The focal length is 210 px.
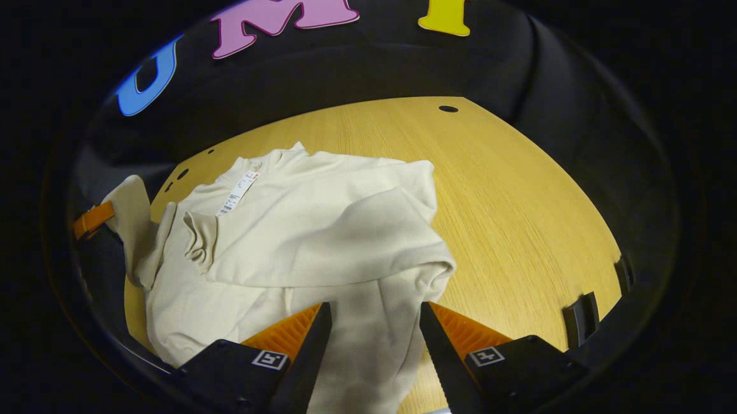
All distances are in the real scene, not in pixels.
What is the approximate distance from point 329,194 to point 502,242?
23.8cm

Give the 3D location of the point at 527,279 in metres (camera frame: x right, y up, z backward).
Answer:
(0.187, -0.091, -0.170)

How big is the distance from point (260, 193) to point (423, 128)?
367mm

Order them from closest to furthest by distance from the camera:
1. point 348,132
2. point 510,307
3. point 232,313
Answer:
point 510,307 < point 232,313 < point 348,132

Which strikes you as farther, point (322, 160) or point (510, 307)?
point (322, 160)

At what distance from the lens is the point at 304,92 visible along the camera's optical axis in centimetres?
49.1

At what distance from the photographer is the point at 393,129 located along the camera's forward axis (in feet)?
1.40

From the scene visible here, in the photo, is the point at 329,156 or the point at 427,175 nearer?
the point at 427,175

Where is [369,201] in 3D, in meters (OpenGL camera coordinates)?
(0.001, 0.007, -0.221)

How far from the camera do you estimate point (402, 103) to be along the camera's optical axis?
547mm

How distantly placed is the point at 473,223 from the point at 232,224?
349mm

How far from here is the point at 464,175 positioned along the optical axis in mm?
298

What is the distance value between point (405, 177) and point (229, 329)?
32.7 centimetres

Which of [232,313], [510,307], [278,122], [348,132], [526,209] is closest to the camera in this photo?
[510,307]

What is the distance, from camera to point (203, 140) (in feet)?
1.55

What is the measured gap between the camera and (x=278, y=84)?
441 mm

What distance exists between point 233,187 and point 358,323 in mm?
354

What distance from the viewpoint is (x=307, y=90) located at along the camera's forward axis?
485 millimetres

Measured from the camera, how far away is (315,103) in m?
0.54

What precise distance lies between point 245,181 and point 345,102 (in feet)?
1.37

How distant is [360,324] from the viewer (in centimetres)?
16.0

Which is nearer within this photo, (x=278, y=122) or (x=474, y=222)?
(x=474, y=222)

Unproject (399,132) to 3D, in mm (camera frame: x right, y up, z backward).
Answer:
(67, 185, -412)
